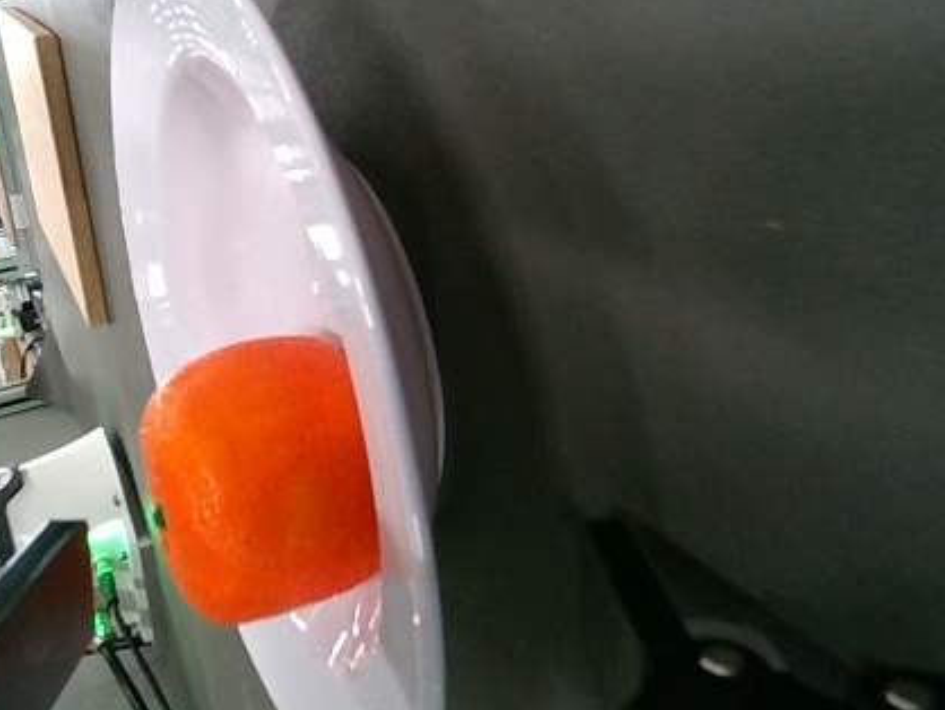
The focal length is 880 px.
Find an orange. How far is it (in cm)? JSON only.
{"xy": [261, 475], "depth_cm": 18.1}
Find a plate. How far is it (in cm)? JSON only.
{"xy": [191, 152], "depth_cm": 26.2}
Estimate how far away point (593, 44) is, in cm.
13.0
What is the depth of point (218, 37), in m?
0.177
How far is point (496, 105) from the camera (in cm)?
15.5
